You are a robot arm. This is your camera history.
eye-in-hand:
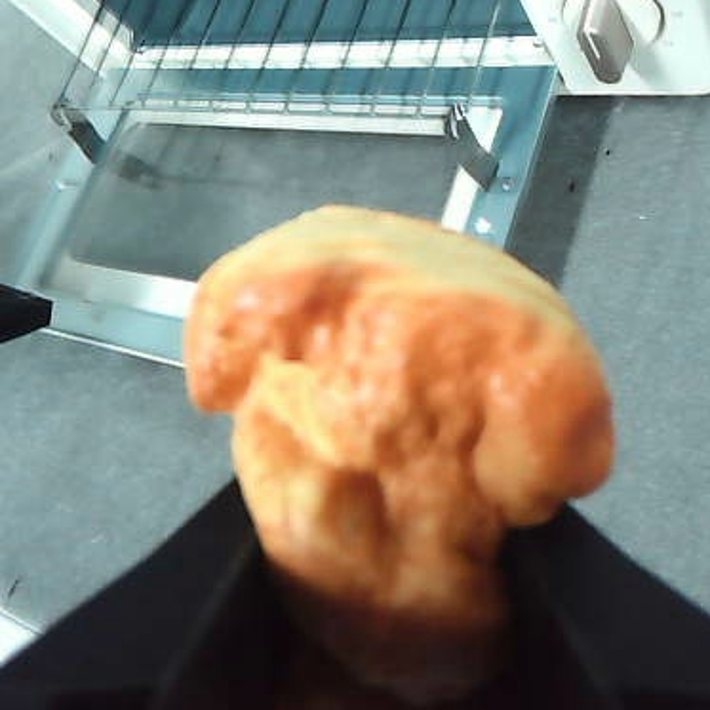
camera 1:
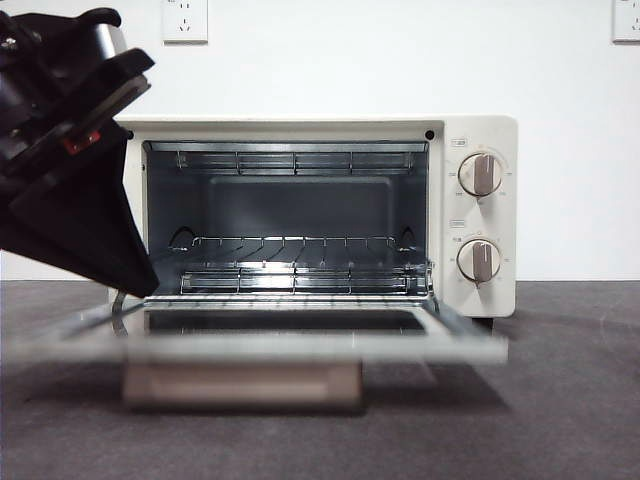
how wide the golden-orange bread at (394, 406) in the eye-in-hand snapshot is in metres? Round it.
Approximately 0.04 meters.
